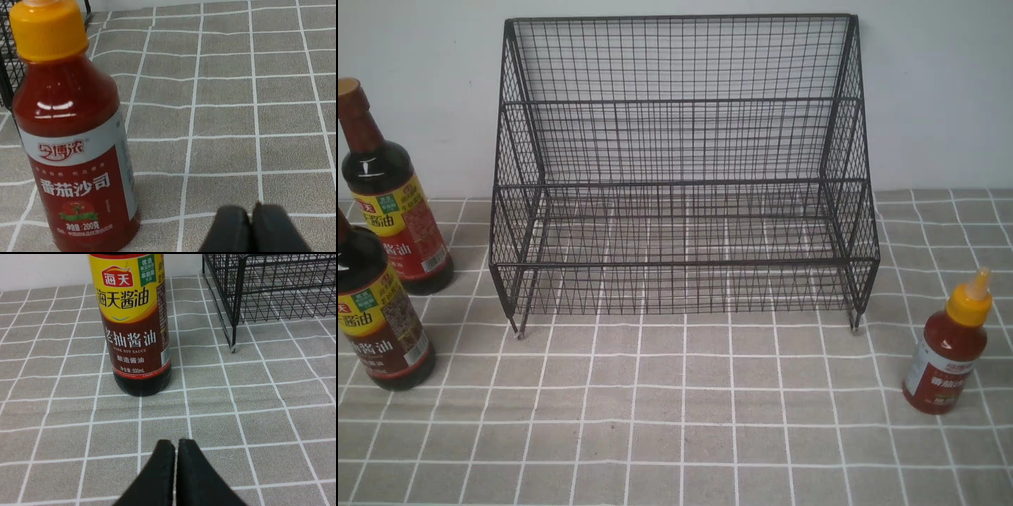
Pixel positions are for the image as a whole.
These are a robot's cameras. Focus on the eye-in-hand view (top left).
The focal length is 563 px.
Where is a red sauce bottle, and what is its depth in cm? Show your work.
Location: (74, 134)
Edge pixels: (13, 114), (114, 82)
Size in pixels = √((114 − 13)² + (114 − 82)²) = 106 px
Actual size ≈ 5.2 cm
Distance from the camera = focal length × actual size / size in pixels = 563 × 5.2 / 106 = 27.6 cm
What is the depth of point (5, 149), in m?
0.411
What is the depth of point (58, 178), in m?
0.292
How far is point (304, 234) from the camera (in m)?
0.336
